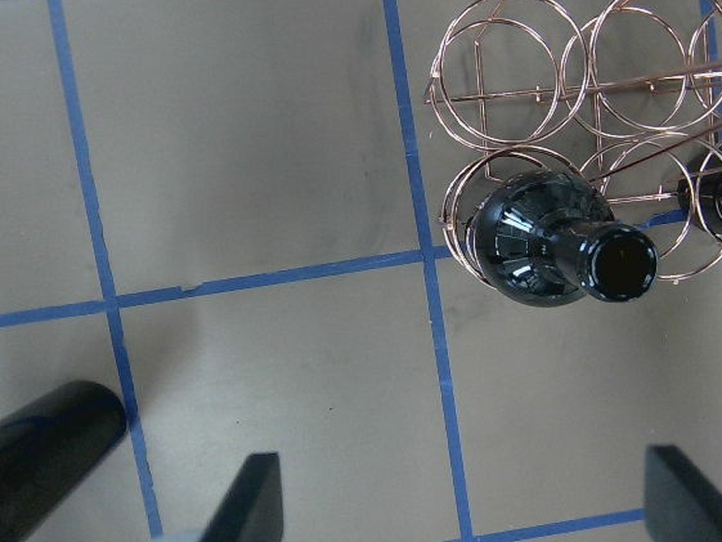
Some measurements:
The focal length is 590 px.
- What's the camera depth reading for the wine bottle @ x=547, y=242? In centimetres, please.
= 26.2
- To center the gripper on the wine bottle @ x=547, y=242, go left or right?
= right
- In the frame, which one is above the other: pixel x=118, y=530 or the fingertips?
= the fingertips
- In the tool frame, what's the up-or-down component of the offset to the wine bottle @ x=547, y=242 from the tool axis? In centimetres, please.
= up 4.9
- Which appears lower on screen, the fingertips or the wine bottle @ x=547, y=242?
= the fingertips
